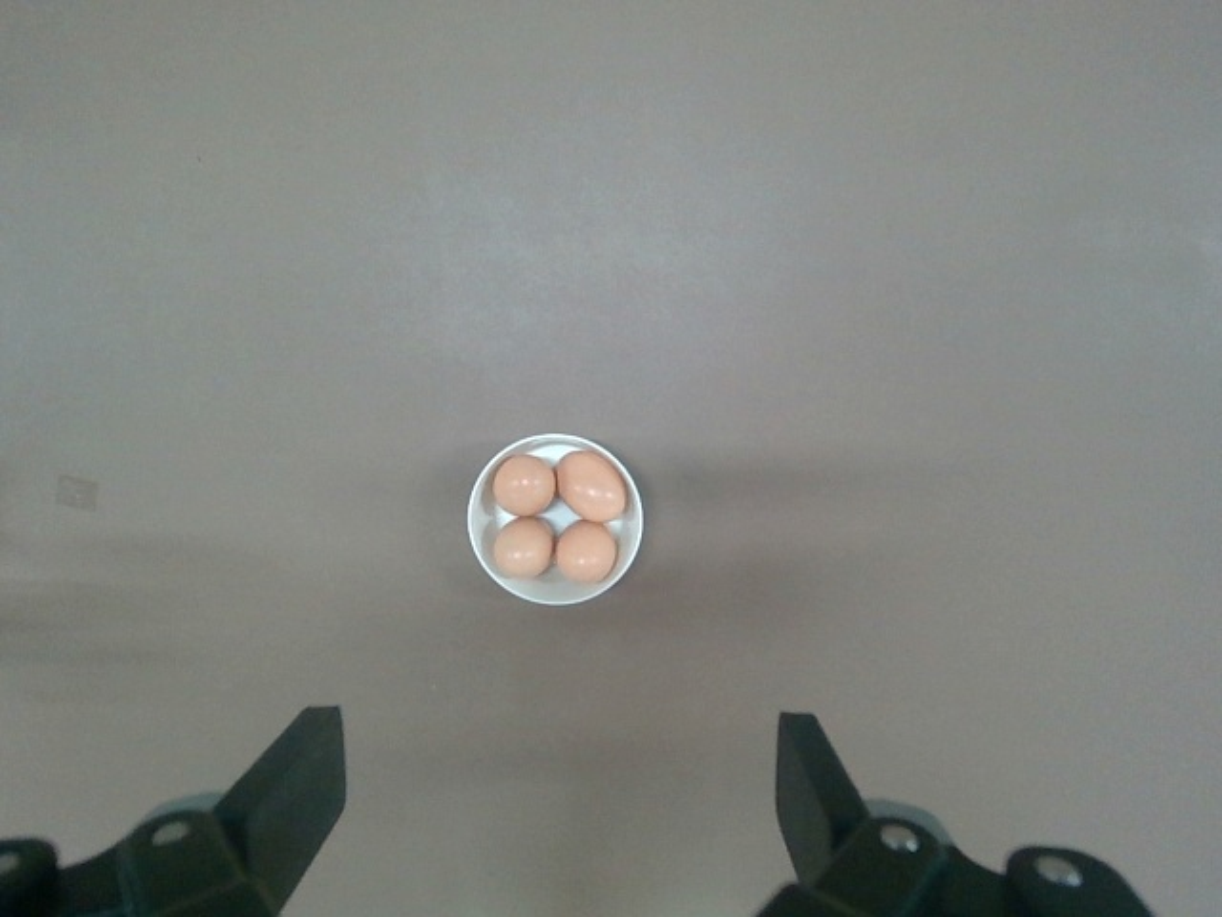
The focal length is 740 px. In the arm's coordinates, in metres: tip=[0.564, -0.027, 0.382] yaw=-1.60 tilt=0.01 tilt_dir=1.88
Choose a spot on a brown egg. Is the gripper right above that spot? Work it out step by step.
Brown egg: at (592, 486)
Going straight down, the gripper lands at: (598, 490)
Error right in the image ≈ -0.003 m
Error up in the image ≈ 0.003 m
Image right, in the arm's axes = (cos(yaw), sin(yaw)) = (cos(-1.60), sin(-1.60)) = (-0.029, -1.000)
Image up, in the arm's axes = (-sin(yaw), cos(yaw)) = (1.000, -0.029)
Move = error right × image right + error up × image up = -0.003 × (-0.029, -1.000) + 0.003 × (1.000, -0.029) = (0.003, 0.003) m
Target = tip + move = (0.564, -0.027) + (0.003, 0.003) = (0.567, -0.024) m
Distance to move = √(0.003² + 0.003²) = 0.004 m
Lined up (within 0.02 m)? 0.004 < 0.02, so yes
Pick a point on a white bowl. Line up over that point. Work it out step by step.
White bowl: at (485, 516)
Going straight down, the gripper lands at: (598, 490)
Error right in the image ≈ -0.079 m
Error up in the image ≈ -0.020 m
Image right, in the arm's axes = (cos(yaw), sin(yaw)) = (cos(-1.60), sin(-1.60)) = (-0.029, -1.000)
Image up, in the arm's axes = (-sin(yaw), cos(yaw)) = (1.000, -0.029)
Move = error right × image right + error up × image up = -0.079 × (-0.029, -1.000) + (-0.020) × (1.000, -0.029) = (-0.018, 0.080) m
Target = tip + move = (0.564, -0.027) + (-0.018, 0.080) = (0.546, 0.053) m
Distance to move = √((-0.018)² + 0.080²) = 0.082 m
Lined up before moving (within 0.02 m)? 0.082 ≥ 0.02, so no
